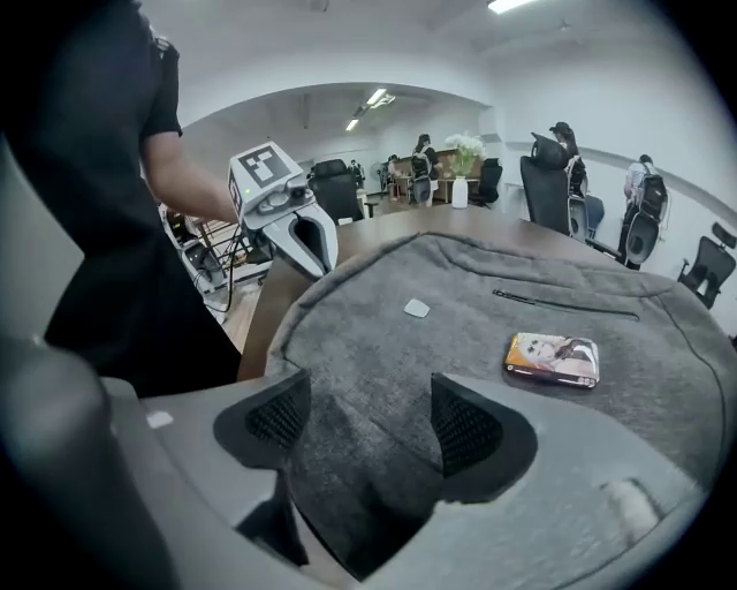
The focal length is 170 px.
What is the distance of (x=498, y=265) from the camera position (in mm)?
258

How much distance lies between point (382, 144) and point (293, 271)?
6364mm

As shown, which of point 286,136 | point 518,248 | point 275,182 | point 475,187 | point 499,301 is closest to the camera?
point 275,182

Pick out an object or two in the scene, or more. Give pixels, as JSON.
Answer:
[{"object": "grey fabric", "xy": [379, 379]}, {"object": "card", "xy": [554, 357]}]

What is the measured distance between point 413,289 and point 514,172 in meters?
3.68

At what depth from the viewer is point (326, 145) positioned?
463.8 cm

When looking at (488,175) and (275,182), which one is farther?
(488,175)

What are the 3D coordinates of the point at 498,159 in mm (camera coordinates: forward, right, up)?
(2239, 2299, 2275)

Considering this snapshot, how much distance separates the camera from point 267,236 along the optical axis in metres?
0.18

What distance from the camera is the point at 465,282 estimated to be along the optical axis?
24.2cm

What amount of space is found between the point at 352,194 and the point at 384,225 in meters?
1.41

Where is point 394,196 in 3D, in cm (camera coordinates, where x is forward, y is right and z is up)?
(506.1, 81.7, 286.1)

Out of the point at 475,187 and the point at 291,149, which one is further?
the point at 291,149

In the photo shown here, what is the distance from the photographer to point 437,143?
10.796ft

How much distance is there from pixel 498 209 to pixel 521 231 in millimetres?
3237

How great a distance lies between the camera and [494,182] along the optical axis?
7.746 ft

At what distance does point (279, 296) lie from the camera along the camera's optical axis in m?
0.29

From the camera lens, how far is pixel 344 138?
4550mm
